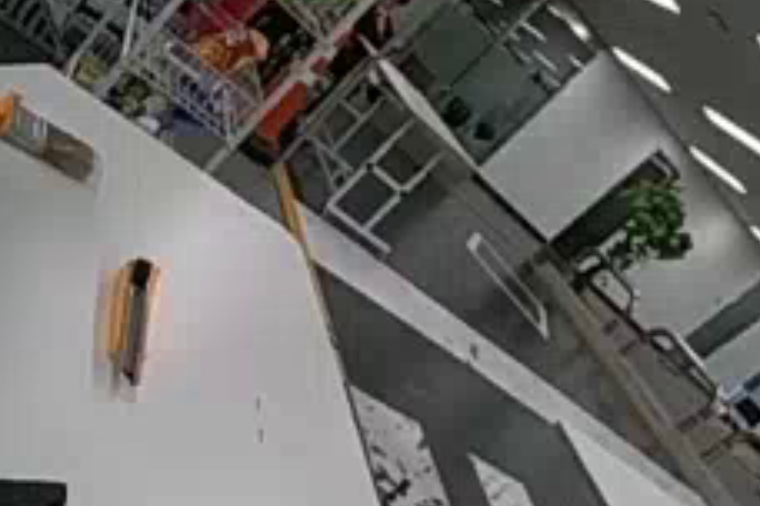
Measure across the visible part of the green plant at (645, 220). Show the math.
Real span ≈ 71.8 cm
Edge pixels: (638, 186), (653, 257)
Span in pixels = sqrt((653 - 638)^2 + (257 - 186)^2) = 73 px
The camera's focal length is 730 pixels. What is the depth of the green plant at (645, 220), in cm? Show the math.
Depth = focal length * real span / span in pixels = 730 * 71.8 / 73 = 718.0 cm
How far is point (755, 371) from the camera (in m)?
7.612
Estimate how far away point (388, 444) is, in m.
2.501
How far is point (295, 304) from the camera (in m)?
0.830
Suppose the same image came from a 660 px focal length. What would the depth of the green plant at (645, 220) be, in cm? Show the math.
Depth = focal length * real span / span in pixels = 660 * 71.8 / 73 = 649.2 cm
